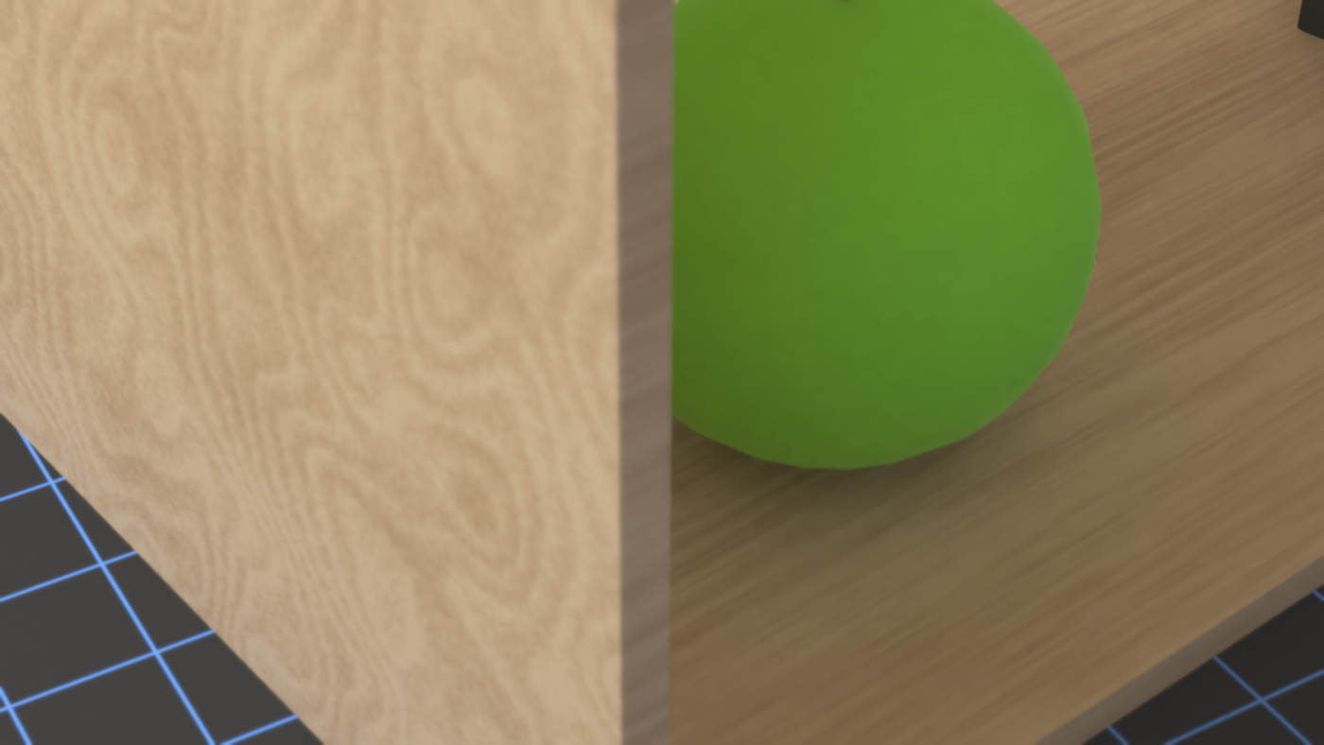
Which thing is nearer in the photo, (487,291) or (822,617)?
(487,291)

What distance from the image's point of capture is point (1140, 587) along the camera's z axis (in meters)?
0.365

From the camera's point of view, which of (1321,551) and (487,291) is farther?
(1321,551)

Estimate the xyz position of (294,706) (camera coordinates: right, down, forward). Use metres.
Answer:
(-0.051, 0.046, 0.352)

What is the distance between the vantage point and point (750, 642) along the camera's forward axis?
1.167ft

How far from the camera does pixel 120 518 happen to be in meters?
0.380

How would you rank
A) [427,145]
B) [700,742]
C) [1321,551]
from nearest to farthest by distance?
1. [427,145]
2. [700,742]
3. [1321,551]

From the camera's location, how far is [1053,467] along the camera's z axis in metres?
0.386

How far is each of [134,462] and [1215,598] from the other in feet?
0.509

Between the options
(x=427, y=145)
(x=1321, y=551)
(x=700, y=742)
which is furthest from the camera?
(x=1321, y=551)

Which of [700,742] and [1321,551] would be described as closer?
[700,742]

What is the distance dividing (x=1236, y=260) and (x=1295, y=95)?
2.22 inches

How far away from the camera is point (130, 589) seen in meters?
0.373

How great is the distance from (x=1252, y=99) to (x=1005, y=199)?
0.465 feet

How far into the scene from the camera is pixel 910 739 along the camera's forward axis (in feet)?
1.119

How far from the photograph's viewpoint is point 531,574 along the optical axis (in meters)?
0.278

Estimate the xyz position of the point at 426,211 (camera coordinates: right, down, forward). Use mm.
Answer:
(-24, -17, 264)

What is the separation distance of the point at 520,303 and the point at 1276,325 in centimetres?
19.5

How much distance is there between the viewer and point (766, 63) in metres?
0.346

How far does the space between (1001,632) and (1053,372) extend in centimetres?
6.1

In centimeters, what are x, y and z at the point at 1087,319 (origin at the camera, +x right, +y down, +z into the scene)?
(6.9, -0.9, 41.6)

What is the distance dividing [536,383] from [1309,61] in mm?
265

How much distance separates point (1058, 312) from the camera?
35.8 cm
